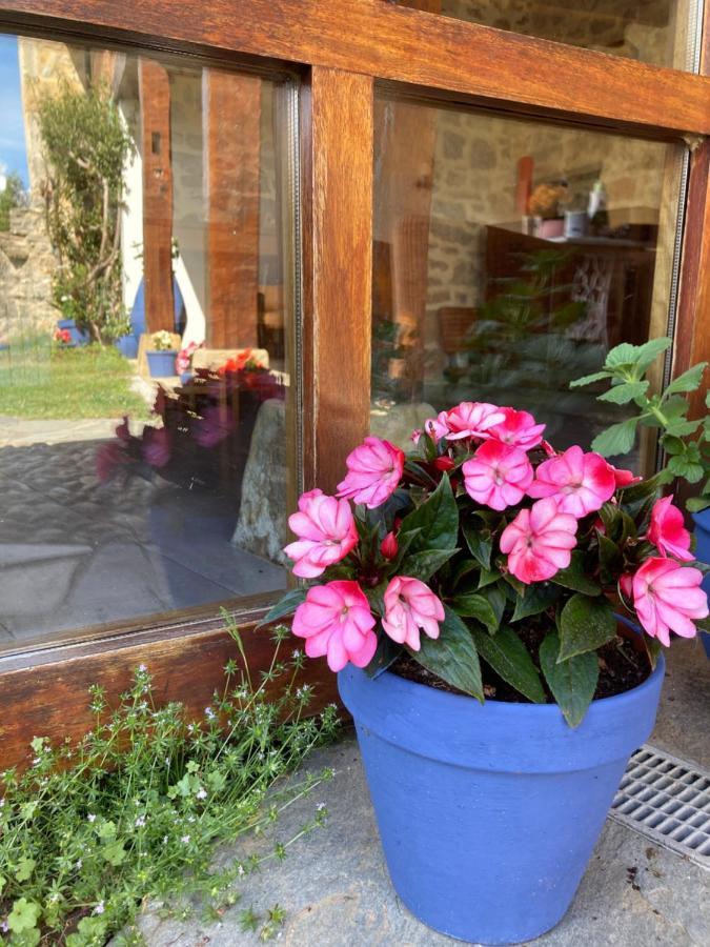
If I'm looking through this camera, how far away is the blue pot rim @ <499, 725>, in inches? 38.6 inches
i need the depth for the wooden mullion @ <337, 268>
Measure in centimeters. 121.5 centimeters
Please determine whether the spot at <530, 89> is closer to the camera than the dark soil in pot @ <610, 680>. No
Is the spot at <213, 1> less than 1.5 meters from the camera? Yes
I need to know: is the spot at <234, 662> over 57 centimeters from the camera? Yes
